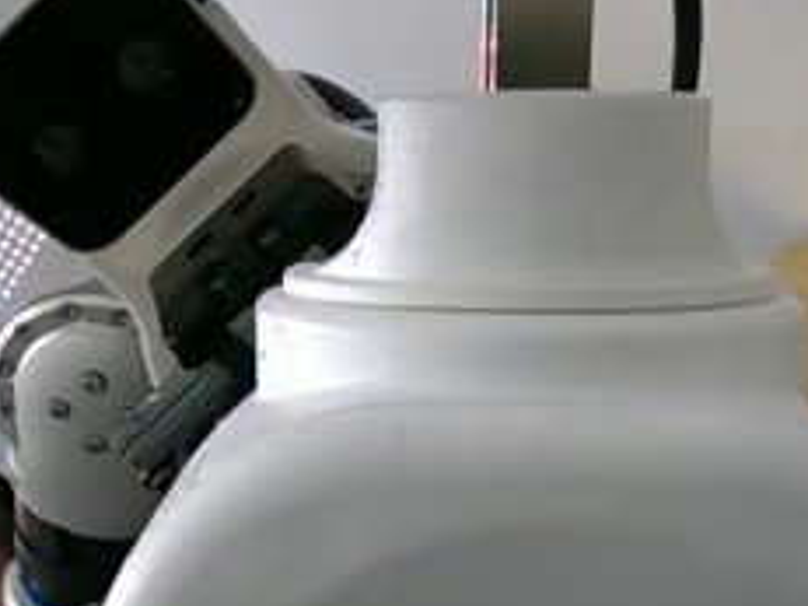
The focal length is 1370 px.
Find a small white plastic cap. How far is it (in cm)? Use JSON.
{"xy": [519, 201], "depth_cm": 8.3}
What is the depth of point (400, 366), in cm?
8.4
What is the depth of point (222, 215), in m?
0.225
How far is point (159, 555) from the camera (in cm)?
8.1
